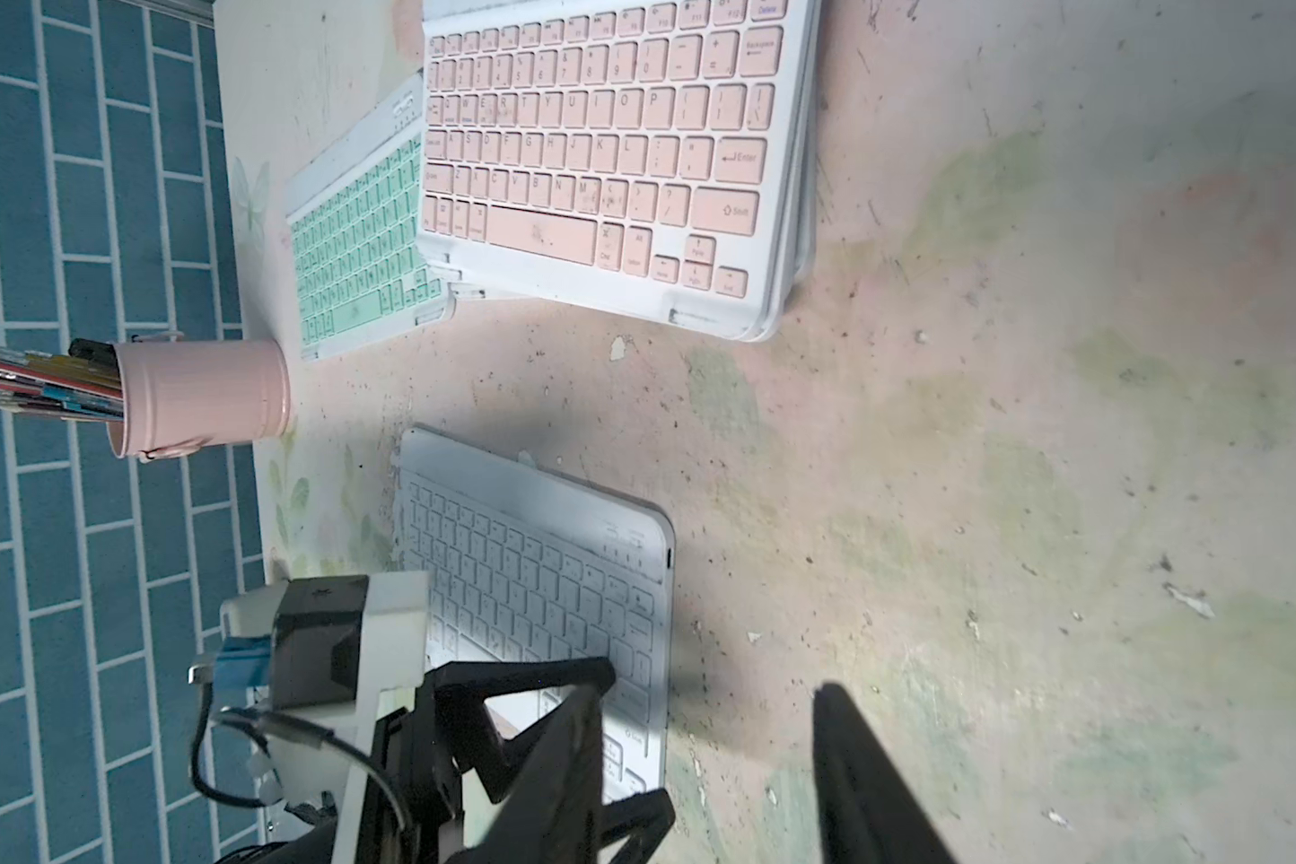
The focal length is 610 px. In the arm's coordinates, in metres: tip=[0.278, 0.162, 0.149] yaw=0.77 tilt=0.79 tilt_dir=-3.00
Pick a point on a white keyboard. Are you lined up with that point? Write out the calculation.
White keyboard: pixel (614, 105)
Going straight down, the gripper lands at: (959, 518)
Offset right in the picture ≈ -0.132 m
Offset up in the picture ≈ 0.149 m
Picture right, in the arm's axes = (cos(yaw), sin(yaw)) = (cos(0.77), sin(0.77)) = (0.718, 0.696)
Picture up, in the arm's axes = (-sin(yaw), cos(yaw)) = (-0.696, 0.718)
Move = offset right · picture right + offset up · picture up = -0.132 · (0.718, 0.696) + 0.149 · (-0.696, 0.718) = (-0.198, 0.015) m
New position = tip + move = (0.278, 0.162) + (-0.198, 0.015) = (0.080, 0.177) m
Length of the move = √((-0.198)² + 0.015²) = 0.199 m
Lined up (within 0.02 m)? 0.199 ≥ 0.02, so no
